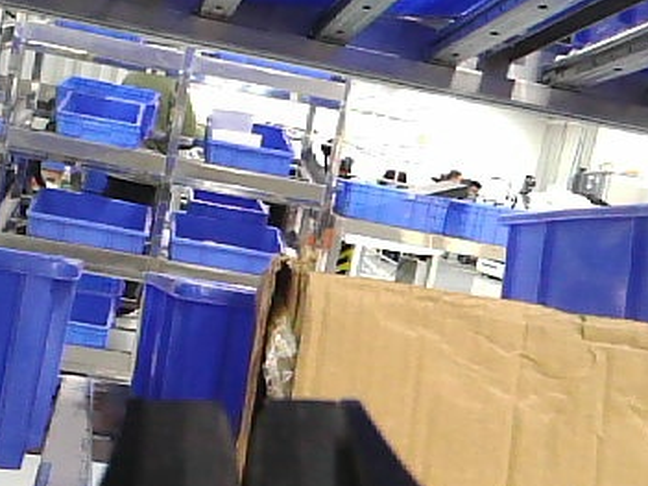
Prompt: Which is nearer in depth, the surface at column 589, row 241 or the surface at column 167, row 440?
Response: the surface at column 167, row 440

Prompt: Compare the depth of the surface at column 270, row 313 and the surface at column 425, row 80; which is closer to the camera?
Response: the surface at column 270, row 313

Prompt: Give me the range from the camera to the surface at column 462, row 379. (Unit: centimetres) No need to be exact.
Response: around 44cm

